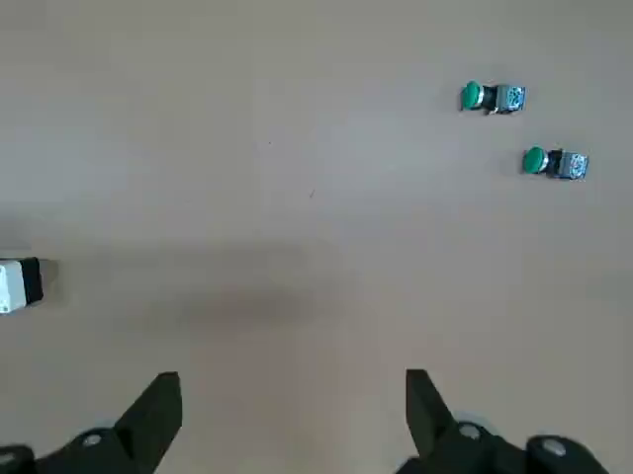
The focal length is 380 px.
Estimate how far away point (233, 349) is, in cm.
61.6
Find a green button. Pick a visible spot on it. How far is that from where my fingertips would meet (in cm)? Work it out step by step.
Where the fingertips would meet: at (296, 372), depth ≈ 15.6 cm
Green button: at (535, 158), depth ≈ 54.4 cm
Forward = object depth - fingertip depth = 54.4 - 15.6 = 38.8 cm
Right of the fingertips ≈ 32.0 cm
Down from the fingertips ≈ -17.0 cm
Straight-line distance = sqrt(forward^2 + right^2 + down^2) = sqrt(38.8^2 + 32.0^2 + (-17.0)^2) = 53.1 cm
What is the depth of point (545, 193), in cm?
57.4
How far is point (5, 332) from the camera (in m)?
0.619
